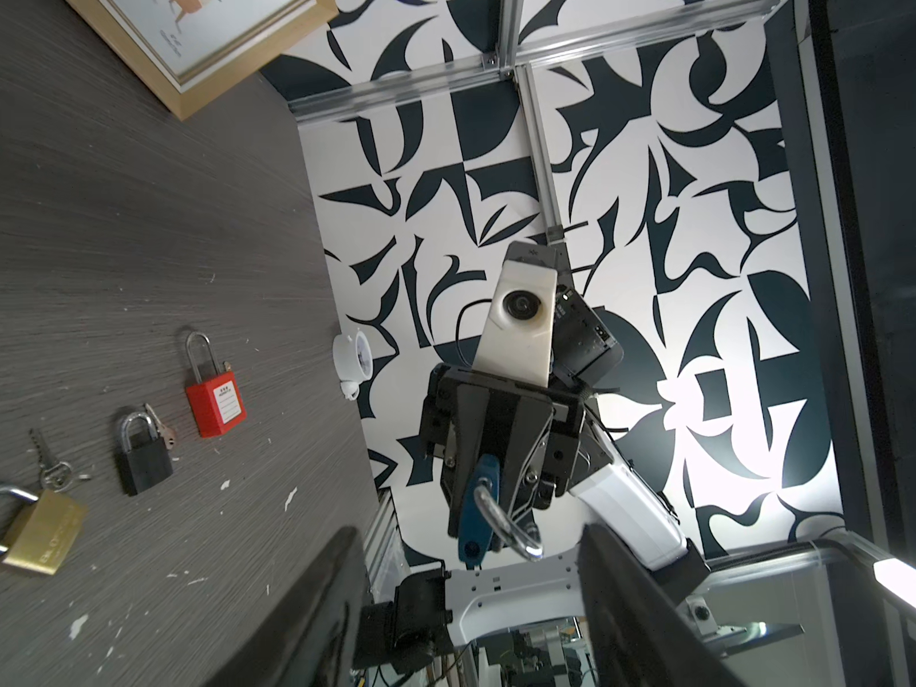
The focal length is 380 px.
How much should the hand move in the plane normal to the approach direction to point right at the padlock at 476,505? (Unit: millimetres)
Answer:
right 5 millimetres, down 49 millimetres
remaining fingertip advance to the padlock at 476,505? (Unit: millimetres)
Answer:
around 54 millimetres
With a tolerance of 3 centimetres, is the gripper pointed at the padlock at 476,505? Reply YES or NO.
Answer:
NO
